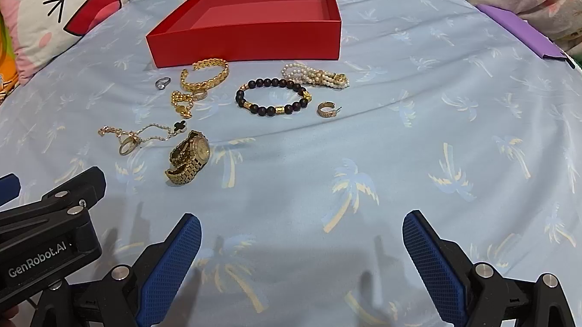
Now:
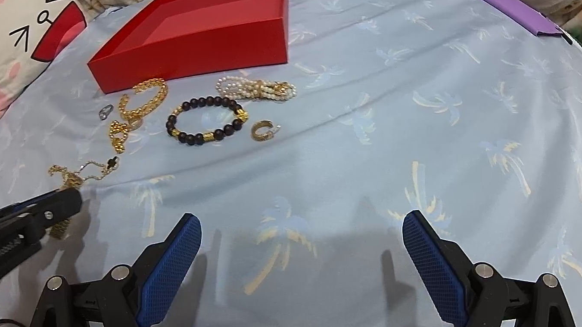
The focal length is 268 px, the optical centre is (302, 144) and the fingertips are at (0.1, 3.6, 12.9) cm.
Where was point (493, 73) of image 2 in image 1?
[502, 86]
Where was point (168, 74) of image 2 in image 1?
[226, 56]
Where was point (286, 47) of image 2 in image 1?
[339, 47]
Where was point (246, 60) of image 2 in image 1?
[303, 52]
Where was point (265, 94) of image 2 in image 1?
[325, 81]
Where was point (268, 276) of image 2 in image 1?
[343, 218]
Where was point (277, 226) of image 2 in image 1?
[348, 180]
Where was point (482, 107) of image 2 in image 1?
[494, 110]
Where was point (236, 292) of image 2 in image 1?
[316, 231]
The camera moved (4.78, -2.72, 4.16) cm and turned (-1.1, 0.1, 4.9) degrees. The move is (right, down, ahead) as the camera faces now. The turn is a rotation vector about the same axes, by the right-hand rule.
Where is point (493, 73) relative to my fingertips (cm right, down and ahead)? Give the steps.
Match in image 1: (502, 86)
Lens distortion: too large to triangulate
Estimated depth ≈ 23.3 cm
Right of the camera ≈ 21.0 cm
Down from the camera ≈ -7.8 cm
Offset = (right, down, depth) - fingertips = (21.0, -7.8, 23.3) - (0.1, 3.6, 12.9) = (20.9, -11.4, 10.4) cm
Would closing now pinch that exact spot? no
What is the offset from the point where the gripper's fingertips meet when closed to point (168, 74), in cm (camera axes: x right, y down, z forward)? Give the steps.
Match in image 1: (226, 56)
Lens distortion: too large to triangulate
Estimated depth ≈ 25.6 cm
Right of the camera ≈ -14.5 cm
Down from the camera ≈ -7.6 cm
Offset = (right, down, depth) - fingertips = (-14.5, -7.6, 25.6) - (0.1, 3.6, 12.9) = (-14.6, -11.2, 12.7) cm
Would closing now pinch that exact spot? no
